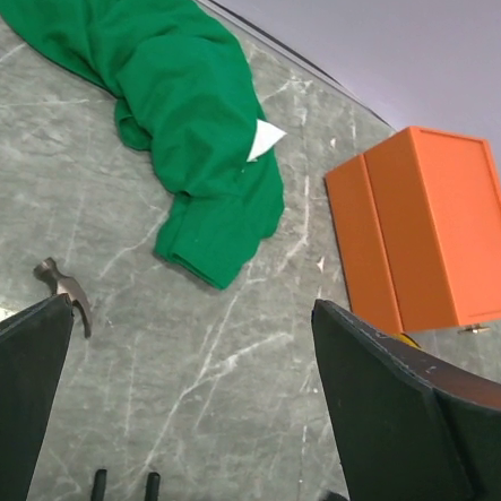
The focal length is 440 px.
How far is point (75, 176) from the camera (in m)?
0.453
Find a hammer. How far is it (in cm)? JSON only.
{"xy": [48, 274], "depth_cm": 40.2}
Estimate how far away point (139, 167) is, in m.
0.491
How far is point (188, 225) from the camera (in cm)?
46.5
